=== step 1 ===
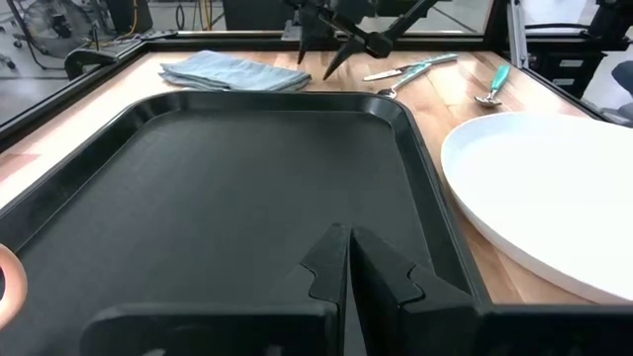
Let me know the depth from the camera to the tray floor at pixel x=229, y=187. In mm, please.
approx. 284 mm

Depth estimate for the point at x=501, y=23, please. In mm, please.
approx. 626 mm

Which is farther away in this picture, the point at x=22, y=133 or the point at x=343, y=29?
the point at x=343, y=29

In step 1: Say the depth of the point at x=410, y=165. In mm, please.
approx. 306 mm

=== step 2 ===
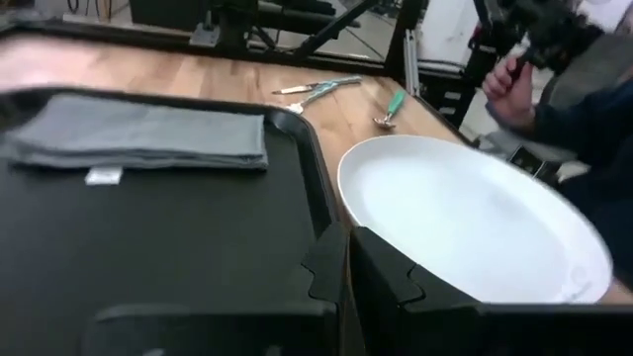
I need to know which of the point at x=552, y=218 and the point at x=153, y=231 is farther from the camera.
the point at x=552, y=218

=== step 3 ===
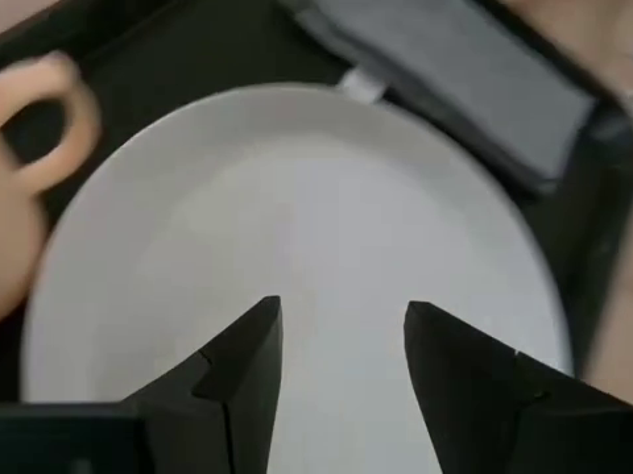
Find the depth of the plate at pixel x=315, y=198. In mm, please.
approx. 254 mm

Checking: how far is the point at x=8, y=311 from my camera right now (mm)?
approx. 176 mm

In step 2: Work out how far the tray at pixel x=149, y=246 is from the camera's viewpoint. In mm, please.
approx. 220 mm

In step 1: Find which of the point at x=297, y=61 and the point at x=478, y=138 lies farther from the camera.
the point at x=297, y=61

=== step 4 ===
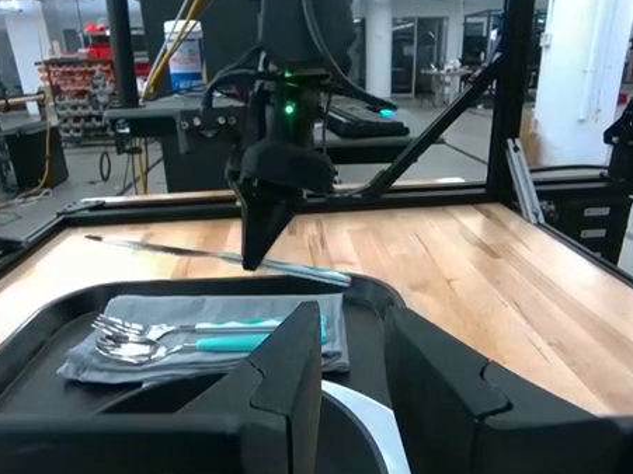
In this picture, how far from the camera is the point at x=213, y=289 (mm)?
approx. 476 mm

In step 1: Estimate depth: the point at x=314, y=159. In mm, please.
approx. 332 mm

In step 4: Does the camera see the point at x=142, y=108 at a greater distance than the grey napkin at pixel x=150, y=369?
yes

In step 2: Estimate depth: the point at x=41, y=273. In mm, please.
approx. 192 mm

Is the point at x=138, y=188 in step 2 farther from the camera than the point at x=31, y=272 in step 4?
no

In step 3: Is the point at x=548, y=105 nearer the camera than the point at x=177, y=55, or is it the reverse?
the point at x=177, y=55

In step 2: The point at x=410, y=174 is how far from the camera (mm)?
approx. 358 mm

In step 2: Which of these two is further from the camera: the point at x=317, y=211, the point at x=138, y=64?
the point at x=138, y=64

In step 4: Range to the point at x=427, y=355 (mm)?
approx. 77 mm

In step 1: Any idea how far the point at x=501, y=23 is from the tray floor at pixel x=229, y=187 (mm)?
approx. 642 mm

